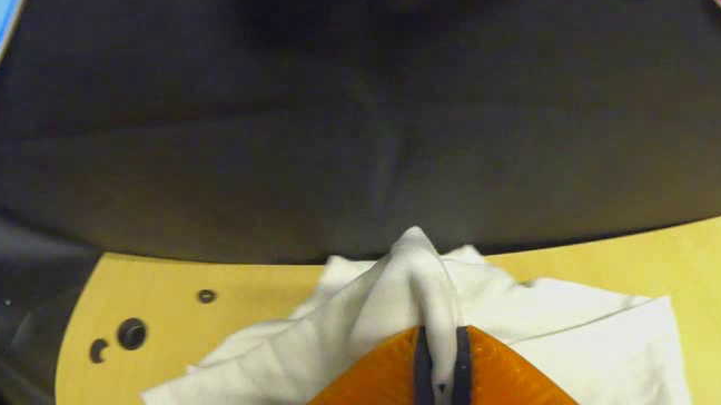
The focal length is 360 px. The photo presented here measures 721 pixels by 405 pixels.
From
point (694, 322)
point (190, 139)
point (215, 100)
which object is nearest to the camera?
point (215, 100)

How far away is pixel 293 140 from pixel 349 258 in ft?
0.69

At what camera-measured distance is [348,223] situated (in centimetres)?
28.7

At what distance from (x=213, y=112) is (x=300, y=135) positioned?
51 millimetres

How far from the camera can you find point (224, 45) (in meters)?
0.14

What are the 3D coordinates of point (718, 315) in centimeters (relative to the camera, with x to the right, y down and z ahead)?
(39.3, 16.9, 23.4)

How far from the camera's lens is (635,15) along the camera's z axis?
98 millimetres

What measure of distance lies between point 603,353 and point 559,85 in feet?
0.91

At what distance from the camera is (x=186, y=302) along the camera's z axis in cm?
39.1

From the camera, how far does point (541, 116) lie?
163mm

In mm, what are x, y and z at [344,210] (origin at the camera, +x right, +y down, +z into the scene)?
(-12, 7, 266)

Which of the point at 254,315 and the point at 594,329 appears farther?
the point at 254,315

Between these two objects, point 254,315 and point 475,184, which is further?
point 254,315

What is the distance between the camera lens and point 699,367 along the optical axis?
19.5 cm

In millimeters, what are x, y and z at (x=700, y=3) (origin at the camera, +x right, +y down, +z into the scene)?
(146, -102, 79)

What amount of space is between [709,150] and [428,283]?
251 millimetres

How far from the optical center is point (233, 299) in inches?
15.32

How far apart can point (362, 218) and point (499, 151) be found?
12.5cm

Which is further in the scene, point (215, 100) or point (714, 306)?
point (714, 306)

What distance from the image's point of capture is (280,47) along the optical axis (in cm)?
13.9

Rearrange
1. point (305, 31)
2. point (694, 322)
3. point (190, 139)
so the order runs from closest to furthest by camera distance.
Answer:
point (305, 31), point (190, 139), point (694, 322)

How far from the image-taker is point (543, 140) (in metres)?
0.18
